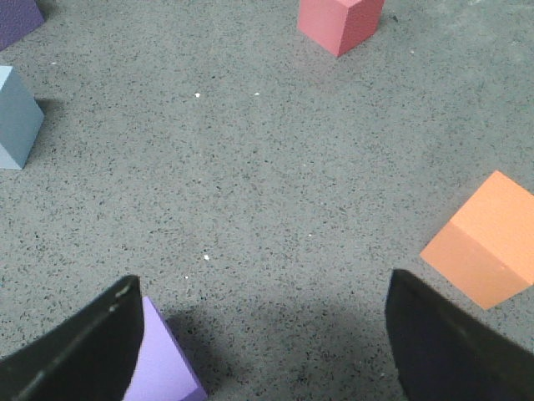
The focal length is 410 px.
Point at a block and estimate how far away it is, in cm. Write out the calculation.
Location: (338, 24)
Opposite edges: (299, 28), (375, 28)
Size in pixels = 375 − 299 = 76 px
Actual size ≈ 8.2 cm
Distance from the camera = focal length × actual size ÷ size in pixels = 410 × 8.2 ÷ 76 = 44.2 cm
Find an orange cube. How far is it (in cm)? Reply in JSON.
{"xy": [482, 250], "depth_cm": 26.6}
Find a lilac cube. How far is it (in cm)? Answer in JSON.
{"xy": [163, 376], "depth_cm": 22.0}
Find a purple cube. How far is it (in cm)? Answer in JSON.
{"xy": [21, 16], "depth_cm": 42.0}
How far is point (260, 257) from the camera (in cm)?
31.9
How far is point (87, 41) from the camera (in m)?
0.434
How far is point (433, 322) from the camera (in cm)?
8.7
